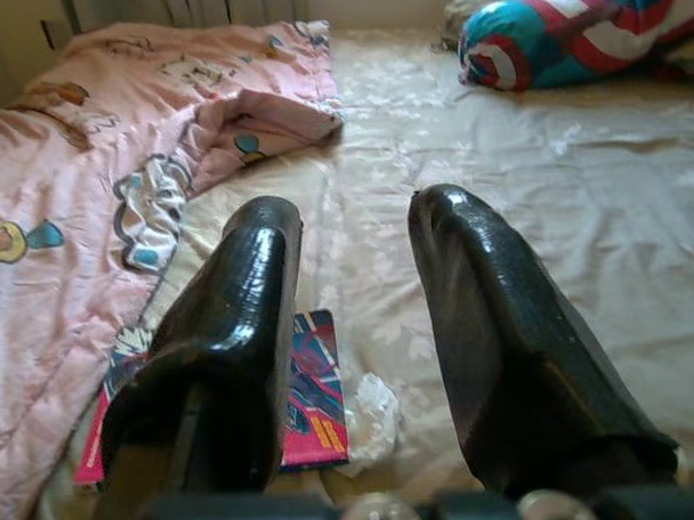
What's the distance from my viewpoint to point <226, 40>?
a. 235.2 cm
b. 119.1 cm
b
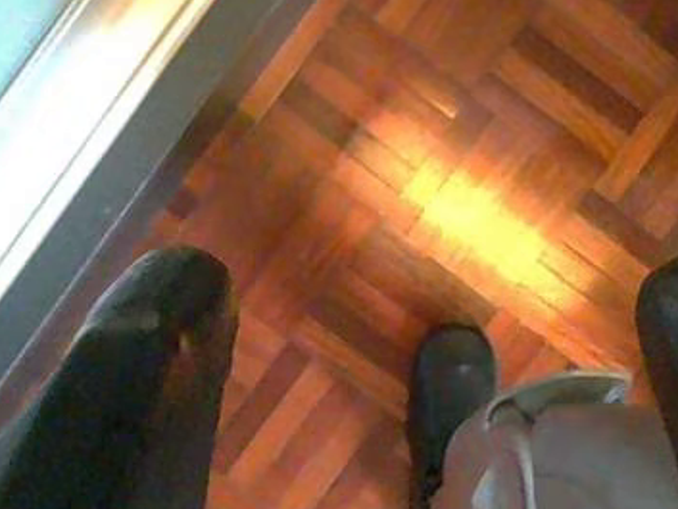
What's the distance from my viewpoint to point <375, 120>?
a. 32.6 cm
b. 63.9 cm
b
